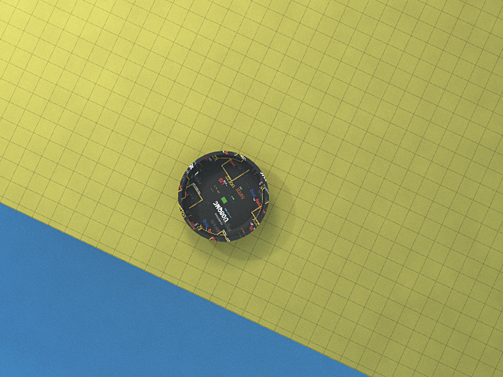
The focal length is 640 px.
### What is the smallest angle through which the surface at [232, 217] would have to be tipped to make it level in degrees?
approximately 0 deg

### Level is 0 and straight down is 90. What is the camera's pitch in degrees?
approximately 88 deg

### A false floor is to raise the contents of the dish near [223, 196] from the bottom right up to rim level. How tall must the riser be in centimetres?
approximately 2.3 cm

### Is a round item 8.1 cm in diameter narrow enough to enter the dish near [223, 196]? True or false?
true

